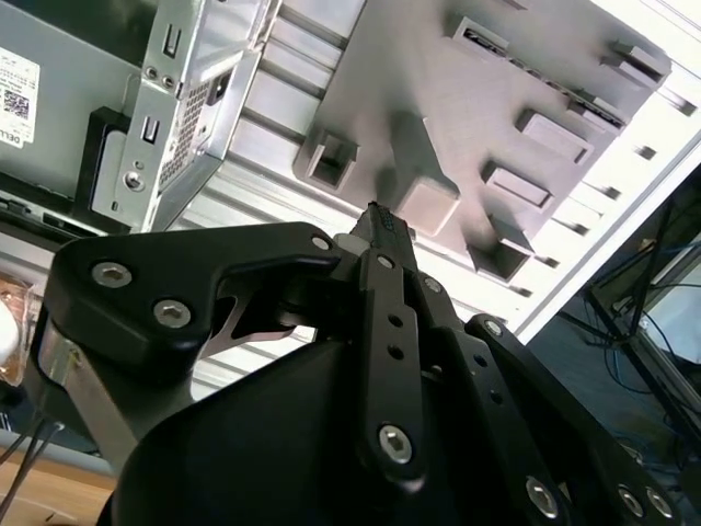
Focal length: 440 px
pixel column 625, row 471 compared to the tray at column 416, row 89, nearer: pixel column 625, row 471
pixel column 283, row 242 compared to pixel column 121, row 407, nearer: pixel column 121, row 407
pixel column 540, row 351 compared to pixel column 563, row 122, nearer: pixel column 563, row 122
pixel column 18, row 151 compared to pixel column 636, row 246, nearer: pixel column 18, row 151
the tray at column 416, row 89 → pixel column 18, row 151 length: 25.3 centimeters
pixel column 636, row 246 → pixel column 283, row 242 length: 149.0 centimeters
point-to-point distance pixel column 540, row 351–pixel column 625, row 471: 160.3 centimeters
